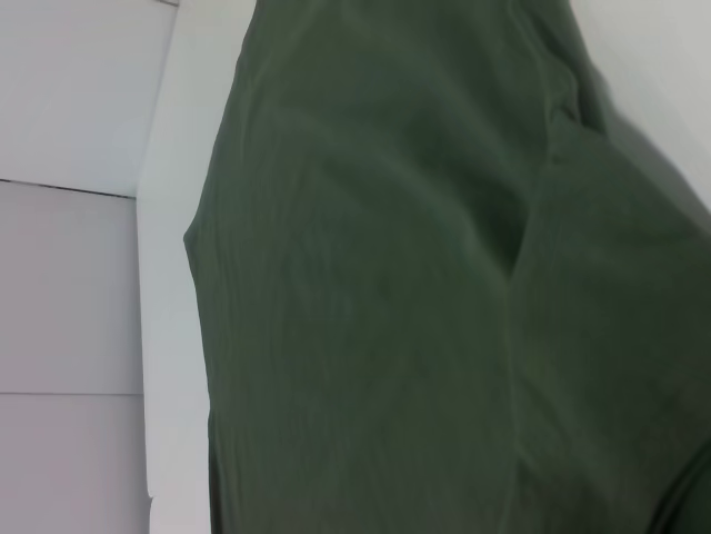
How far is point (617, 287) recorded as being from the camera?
20.4 cm

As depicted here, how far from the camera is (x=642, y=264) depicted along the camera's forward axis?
0.649ft

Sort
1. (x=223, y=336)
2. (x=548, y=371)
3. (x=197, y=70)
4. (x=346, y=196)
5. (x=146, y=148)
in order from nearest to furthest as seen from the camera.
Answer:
(x=548, y=371) < (x=346, y=196) < (x=223, y=336) < (x=197, y=70) < (x=146, y=148)

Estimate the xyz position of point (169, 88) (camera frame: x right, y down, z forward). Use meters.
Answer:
(-0.291, -0.272, 1.024)

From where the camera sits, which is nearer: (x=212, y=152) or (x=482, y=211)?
(x=482, y=211)

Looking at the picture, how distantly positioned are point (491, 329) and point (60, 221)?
108.8 cm

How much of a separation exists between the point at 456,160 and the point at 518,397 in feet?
0.355

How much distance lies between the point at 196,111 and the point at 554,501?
2.388ft

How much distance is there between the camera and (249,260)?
1.892 feet

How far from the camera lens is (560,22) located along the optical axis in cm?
24.3

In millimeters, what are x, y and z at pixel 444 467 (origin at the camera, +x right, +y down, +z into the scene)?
(35, 84, 285)

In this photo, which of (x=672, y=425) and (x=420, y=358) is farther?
(x=420, y=358)

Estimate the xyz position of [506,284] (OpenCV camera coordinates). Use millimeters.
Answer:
(53, 6, 248)

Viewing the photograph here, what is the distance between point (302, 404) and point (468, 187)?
21.4 centimetres

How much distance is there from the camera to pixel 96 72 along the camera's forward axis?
104.8cm

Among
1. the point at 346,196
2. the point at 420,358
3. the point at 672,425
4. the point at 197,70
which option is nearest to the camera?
the point at 672,425

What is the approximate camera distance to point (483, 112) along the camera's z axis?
28.0cm

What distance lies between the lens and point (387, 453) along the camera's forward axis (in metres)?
0.331

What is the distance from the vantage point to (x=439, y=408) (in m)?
0.292

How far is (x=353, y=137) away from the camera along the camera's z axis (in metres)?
0.401

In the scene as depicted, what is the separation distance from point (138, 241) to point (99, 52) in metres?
0.340

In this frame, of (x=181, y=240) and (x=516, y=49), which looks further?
(x=181, y=240)

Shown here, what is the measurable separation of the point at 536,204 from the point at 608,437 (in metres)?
0.082
